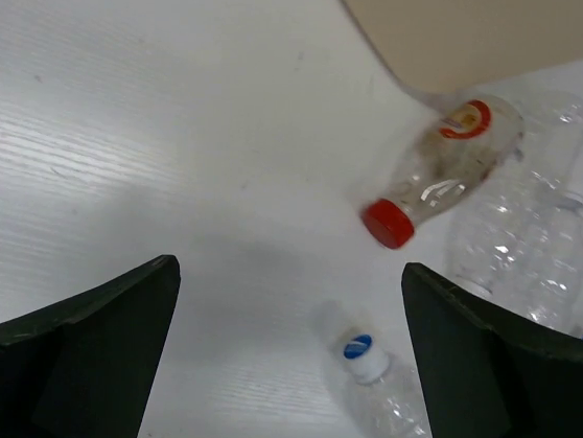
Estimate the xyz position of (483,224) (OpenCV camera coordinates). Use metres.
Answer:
(0.181, 0.005, 0.380)

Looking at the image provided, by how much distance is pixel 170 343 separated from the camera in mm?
277

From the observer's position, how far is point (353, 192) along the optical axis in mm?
327

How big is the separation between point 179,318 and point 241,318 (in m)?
0.045

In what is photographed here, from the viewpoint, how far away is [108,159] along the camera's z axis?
0.257m

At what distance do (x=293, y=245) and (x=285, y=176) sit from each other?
52 mm

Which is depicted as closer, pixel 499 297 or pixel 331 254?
pixel 331 254

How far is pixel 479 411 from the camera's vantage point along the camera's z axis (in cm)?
8.2

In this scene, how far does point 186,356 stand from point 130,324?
0.186 metres

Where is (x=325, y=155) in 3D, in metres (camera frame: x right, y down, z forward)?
(0.026, -0.049, 0.315)

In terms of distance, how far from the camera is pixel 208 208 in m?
0.283

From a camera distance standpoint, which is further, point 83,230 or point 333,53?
point 333,53

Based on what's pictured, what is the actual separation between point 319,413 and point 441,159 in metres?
0.224

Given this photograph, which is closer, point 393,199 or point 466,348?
point 466,348

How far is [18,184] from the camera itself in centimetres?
24.0

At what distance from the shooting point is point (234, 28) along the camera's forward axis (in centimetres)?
28.4

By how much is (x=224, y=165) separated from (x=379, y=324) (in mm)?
183

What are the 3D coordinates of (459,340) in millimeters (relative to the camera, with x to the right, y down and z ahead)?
(39, 28, 93)

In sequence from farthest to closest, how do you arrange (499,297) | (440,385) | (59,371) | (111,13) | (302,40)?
(499,297)
(302,40)
(111,13)
(440,385)
(59,371)

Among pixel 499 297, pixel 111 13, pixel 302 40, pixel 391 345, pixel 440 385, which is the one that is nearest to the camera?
pixel 440 385

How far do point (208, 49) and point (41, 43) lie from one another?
0.319 feet

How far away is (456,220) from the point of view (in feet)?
1.207

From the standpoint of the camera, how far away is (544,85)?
40.2cm
